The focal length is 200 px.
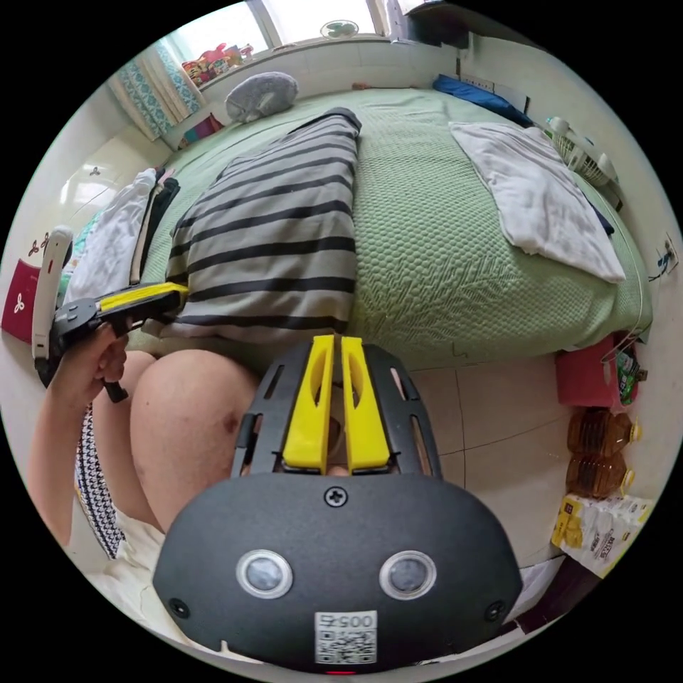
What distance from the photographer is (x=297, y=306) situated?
16.3cm

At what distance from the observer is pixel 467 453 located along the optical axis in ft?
1.592

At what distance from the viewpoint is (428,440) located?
65mm

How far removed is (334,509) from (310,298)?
14.6cm

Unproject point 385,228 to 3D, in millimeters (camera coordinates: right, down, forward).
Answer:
(38, -108, 160)

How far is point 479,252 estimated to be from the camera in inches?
5.78

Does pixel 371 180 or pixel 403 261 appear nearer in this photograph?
pixel 403 261

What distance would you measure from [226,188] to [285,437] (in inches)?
10.58

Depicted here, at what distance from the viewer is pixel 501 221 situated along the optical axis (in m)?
0.143

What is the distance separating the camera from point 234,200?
15.9 centimetres

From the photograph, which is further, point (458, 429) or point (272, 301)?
point (458, 429)

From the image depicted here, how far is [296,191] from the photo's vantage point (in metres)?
0.149

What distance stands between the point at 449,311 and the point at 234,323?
19.7 cm

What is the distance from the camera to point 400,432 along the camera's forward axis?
2.64 inches

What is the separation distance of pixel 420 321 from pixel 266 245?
0.153 m

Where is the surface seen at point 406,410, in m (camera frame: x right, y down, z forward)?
(0.025, 0.025, 0.075)

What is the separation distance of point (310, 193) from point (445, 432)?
63.7 centimetres

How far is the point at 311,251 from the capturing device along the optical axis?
6.18 inches

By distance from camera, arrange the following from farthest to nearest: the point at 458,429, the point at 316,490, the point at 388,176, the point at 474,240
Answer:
the point at 458,429 → the point at 388,176 → the point at 474,240 → the point at 316,490

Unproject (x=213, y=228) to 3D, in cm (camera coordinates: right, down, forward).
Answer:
(-13.7, -12.4, 15.9)

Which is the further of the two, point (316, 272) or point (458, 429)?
point (458, 429)

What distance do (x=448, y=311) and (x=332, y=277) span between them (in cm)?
10.6

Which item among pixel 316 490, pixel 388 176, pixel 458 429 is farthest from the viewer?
pixel 458 429
